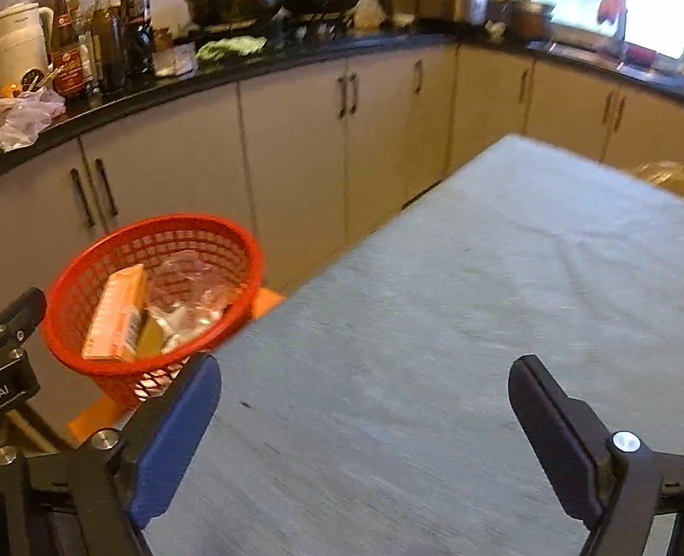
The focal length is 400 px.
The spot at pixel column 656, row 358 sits 232 millimeters from the camera.
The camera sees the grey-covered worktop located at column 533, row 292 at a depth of 298 millimeters.
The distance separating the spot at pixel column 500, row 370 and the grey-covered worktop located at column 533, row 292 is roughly 91 millimeters.
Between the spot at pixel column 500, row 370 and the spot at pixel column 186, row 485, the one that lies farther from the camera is the spot at pixel column 500, row 370.
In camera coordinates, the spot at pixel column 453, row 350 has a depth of 257 millimeters.
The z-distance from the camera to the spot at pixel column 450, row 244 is 347 millimeters.
